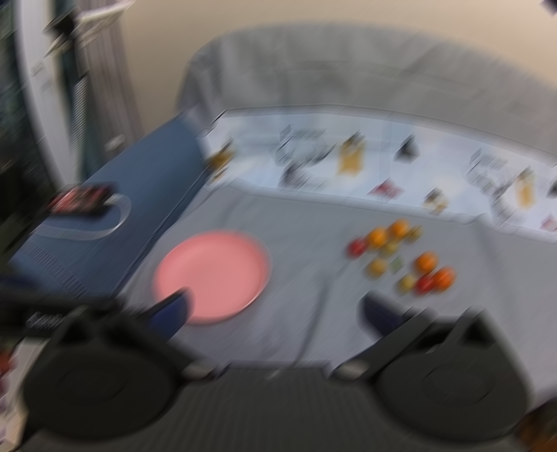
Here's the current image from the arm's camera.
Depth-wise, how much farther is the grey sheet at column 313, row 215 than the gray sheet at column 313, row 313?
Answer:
18.5cm
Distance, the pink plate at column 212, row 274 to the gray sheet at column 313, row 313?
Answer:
18.7cm
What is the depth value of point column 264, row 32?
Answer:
58.1cm
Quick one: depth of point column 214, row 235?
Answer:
49.8cm
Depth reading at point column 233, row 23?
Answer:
66.1cm
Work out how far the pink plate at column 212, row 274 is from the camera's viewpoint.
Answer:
44.8cm
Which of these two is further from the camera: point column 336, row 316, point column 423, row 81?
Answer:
Point column 423, row 81
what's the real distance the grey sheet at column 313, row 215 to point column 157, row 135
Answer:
45.5cm
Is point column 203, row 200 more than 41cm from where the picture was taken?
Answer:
Yep
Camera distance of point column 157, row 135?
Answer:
60.6cm
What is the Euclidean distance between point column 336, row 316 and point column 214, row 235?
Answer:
27.3cm
